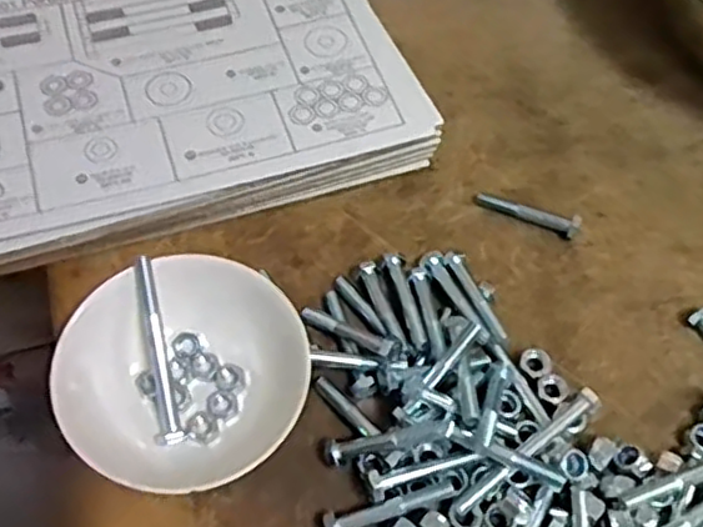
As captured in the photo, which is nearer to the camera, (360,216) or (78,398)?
(78,398)

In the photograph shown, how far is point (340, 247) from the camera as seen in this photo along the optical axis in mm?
522

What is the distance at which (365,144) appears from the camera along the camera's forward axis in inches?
20.91

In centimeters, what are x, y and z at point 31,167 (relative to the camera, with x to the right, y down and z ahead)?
(-20.5, -6.1, 49.5)

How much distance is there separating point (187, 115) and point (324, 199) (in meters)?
0.110

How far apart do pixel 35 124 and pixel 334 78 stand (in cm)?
20.6

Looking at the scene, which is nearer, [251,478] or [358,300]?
[251,478]

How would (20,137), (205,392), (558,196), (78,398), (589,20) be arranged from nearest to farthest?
(78,398)
(205,392)
(20,137)
(558,196)
(589,20)

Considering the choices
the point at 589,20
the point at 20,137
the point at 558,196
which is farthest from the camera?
the point at 589,20

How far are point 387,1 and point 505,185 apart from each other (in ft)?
0.699

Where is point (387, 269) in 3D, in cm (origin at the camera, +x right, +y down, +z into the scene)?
(2.3, 0.4, 50.4)

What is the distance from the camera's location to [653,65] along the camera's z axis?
629 mm

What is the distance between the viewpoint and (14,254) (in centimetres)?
47.2

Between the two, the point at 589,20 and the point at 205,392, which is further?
the point at 589,20

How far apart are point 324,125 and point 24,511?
3.031 ft

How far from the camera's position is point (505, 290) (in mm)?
516

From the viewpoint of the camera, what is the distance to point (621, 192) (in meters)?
0.566

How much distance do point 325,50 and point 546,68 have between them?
0.596 ft

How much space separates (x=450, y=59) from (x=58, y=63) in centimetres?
29.8

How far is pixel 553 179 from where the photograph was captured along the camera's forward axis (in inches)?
22.41

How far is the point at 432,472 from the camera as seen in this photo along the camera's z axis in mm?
431

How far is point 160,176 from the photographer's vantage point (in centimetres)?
50.1

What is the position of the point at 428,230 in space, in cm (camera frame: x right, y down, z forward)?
(5.3, -2.3, 53.7)
